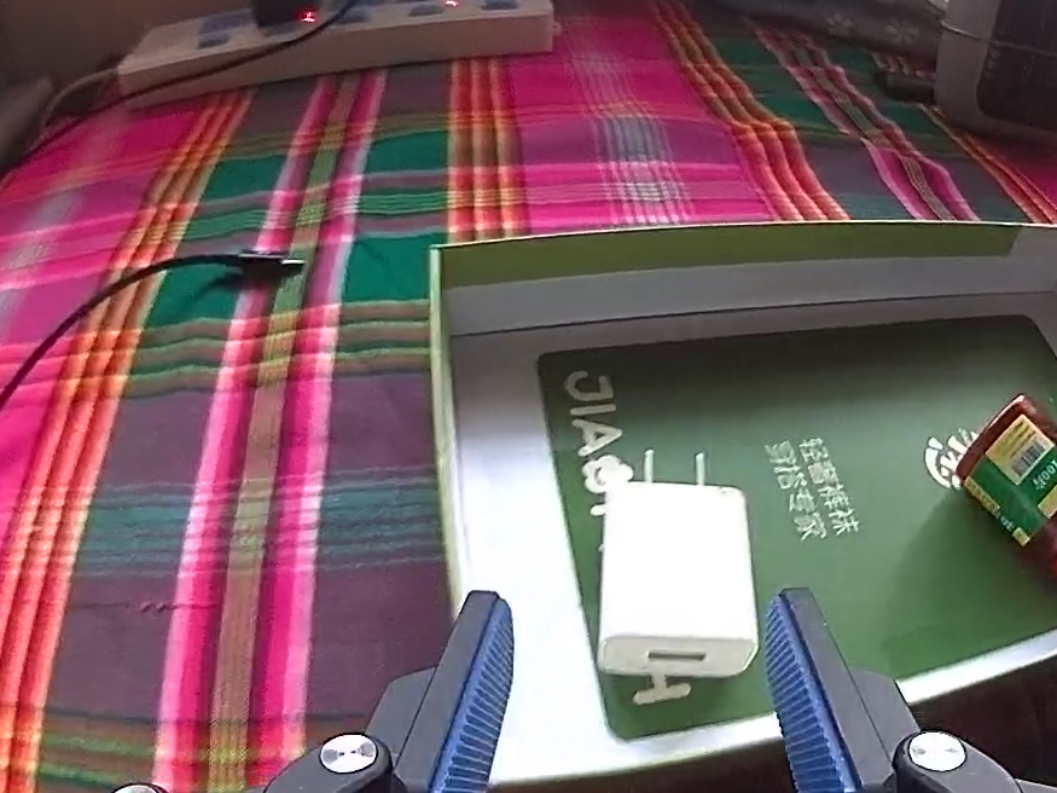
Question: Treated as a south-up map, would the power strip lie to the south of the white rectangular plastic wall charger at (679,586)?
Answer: yes

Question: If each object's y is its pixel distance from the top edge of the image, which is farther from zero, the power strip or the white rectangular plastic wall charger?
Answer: the white rectangular plastic wall charger

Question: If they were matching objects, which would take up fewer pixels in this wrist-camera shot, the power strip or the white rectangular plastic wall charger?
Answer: the power strip

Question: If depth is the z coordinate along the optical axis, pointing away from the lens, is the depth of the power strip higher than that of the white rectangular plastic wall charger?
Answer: yes

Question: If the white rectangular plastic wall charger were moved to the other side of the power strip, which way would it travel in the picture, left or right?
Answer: left

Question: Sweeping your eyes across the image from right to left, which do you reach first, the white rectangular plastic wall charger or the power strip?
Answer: the white rectangular plastic wall charger

